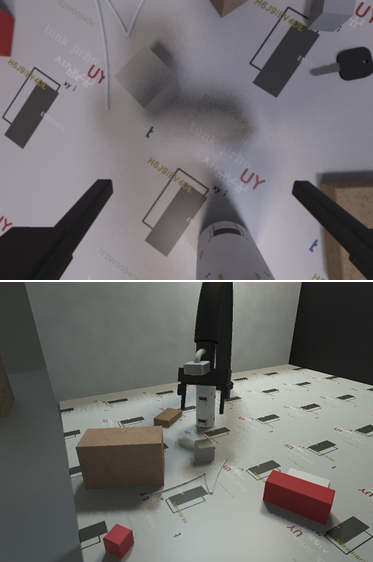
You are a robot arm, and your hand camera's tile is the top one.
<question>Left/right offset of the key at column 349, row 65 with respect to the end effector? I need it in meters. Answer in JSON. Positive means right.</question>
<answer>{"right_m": 0.138}</answer>
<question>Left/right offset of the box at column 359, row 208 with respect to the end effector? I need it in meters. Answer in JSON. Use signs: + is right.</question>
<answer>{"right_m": 0.128}</answer>
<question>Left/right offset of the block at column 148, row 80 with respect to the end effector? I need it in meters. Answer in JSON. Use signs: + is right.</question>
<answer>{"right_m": -0.039}</answer>
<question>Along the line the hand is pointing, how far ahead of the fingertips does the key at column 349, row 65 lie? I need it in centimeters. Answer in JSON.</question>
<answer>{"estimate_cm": 8.6}</answer>
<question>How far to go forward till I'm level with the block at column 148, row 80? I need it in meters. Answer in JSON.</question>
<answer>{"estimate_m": 0.063}</answer>
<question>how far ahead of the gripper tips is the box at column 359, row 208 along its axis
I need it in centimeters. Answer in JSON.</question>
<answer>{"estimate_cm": 3.2}</answer>
